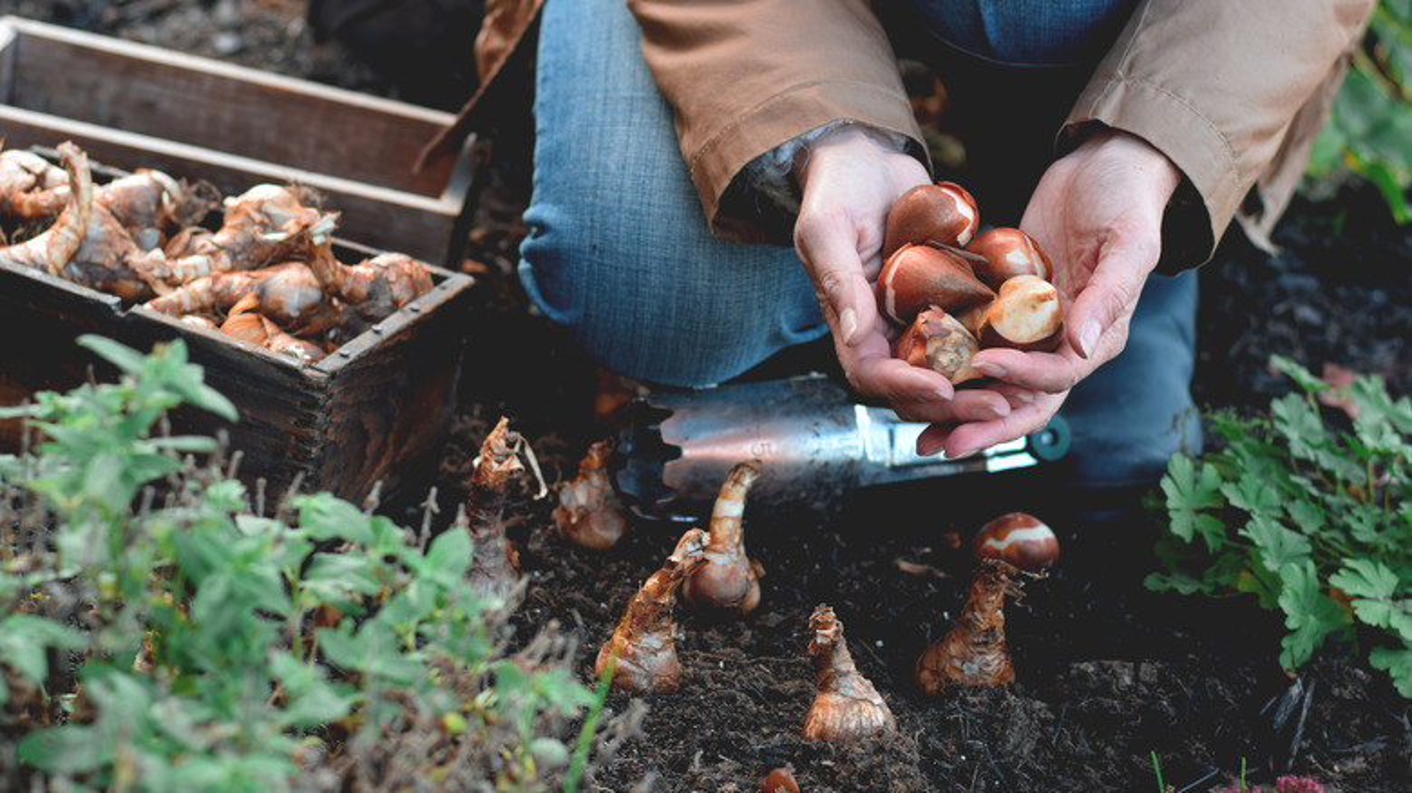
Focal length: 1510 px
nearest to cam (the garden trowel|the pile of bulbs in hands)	The pile of bulbs in hands.
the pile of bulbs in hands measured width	103 millimeters.
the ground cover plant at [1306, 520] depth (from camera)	821 millimeters.
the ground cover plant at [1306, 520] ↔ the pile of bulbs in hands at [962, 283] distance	253 millimeters.
